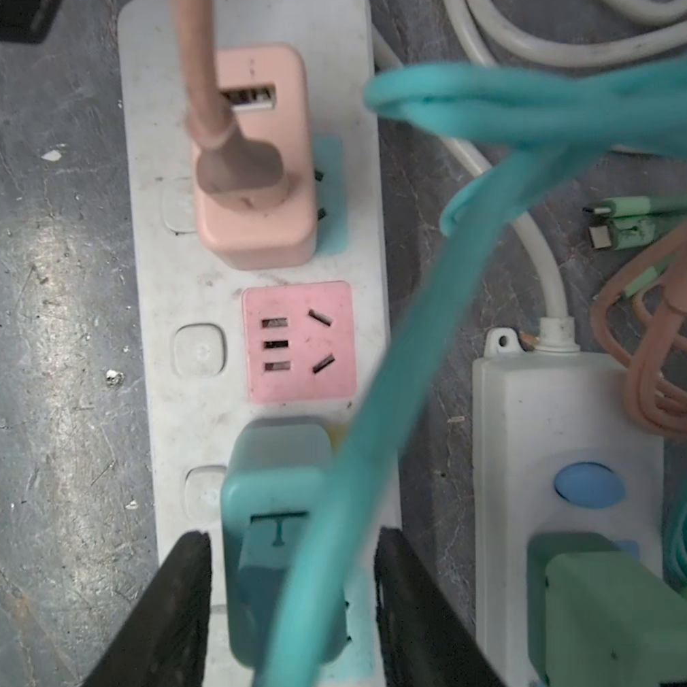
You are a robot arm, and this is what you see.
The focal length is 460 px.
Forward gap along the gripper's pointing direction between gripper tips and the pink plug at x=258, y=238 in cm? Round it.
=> 4 centimeters
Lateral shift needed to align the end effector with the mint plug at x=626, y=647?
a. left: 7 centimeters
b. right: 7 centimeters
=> b.
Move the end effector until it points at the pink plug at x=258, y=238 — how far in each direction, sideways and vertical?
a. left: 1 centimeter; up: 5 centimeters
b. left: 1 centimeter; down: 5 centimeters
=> a.
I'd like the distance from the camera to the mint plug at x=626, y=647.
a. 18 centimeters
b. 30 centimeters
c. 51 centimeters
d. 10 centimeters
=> d.
